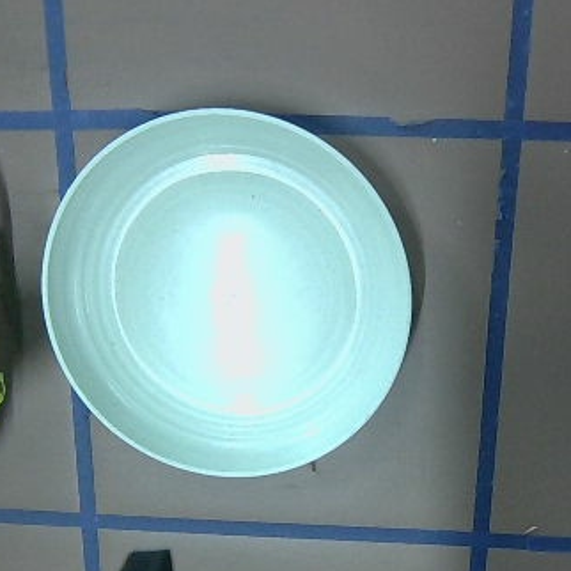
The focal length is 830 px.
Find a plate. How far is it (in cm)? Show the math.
Location: (229, 293)
Endpoints: (43, 292), (410, 292)
Size in pixels = 410 - 43 = 367 px
Actual size ≈ 19.5 cm
Distance = focal length * actual size / size in pixels = 830 * 19.5 / 367 = 44.1 cm
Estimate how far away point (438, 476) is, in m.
0.489
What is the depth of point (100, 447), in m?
0.495
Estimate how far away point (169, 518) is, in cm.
50.6
